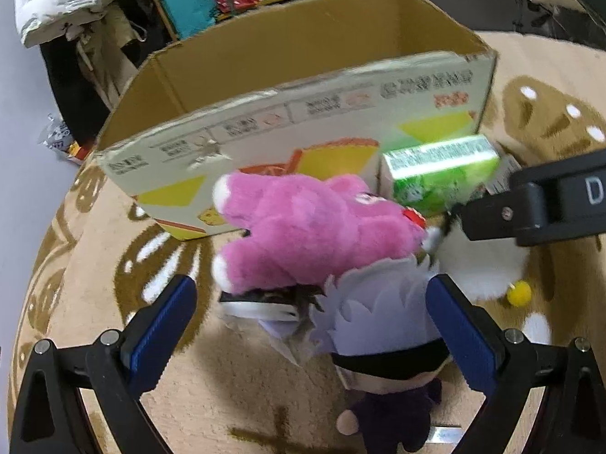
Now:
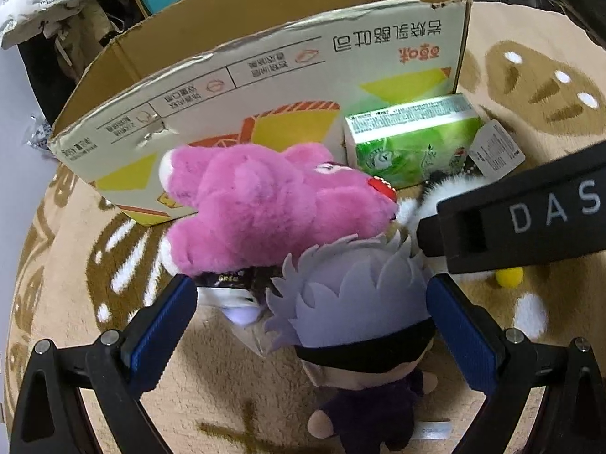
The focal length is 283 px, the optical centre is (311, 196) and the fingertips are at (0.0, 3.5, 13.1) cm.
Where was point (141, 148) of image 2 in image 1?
[192, 169]
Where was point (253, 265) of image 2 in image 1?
[298, 283]
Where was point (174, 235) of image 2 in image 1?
[229, 254]
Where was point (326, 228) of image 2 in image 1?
[366, 251]
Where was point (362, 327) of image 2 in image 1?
[391, 339]
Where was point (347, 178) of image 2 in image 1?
[385, 208]
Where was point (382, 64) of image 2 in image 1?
[419, 108]
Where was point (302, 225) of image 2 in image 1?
[345, 249]
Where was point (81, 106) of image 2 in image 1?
[126, 121]
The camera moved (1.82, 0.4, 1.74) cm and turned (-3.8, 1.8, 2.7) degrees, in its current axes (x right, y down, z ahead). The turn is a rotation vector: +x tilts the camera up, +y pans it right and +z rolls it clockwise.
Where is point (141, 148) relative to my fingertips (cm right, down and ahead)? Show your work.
In image 1: (192, 169)
Lens distortion: too large to triangulate
Depth by eye ~ 13.3 cm
Right of the camera ~ -9.4 cm
Down from the camera ~ -2.7 cm
Offset = (right, down, depth) - fingertips = (-9.4, -2.7, 13.3) - (0.0, 3.5, 13.1) = (-9.4, -6.2, 0.2) cm
Between the fingers? no
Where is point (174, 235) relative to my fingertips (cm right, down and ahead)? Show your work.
In image 1: (229, 254)
Lens distortion: too large to triangulate
Depth by eye ~ 11.4 cm
Right of the camera ~ -6.1 cm
Down from the camera ~ 1.7 cm
Offset = (right, down, depth) - fingertips = (-6.1, 1.7, 11.4) - (0.0, 3.5, 13.1) = (-6.1, -1.8, -1.7) cm
Between the fingers? no
